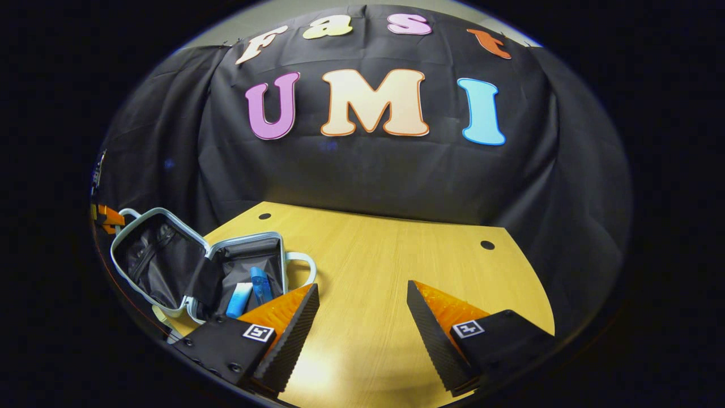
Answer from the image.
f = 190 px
the light-blue tube seen at 237,300 depth (from camera) (mm):
270
camera-to-wooden table seen at 386,255 distance (mm):
476
true distance the blue bottle seen at 260,284 to the wooden table seen at 386,255 (mm):
331
the blue bottle seen at 260,284 observed depth (mm):
327
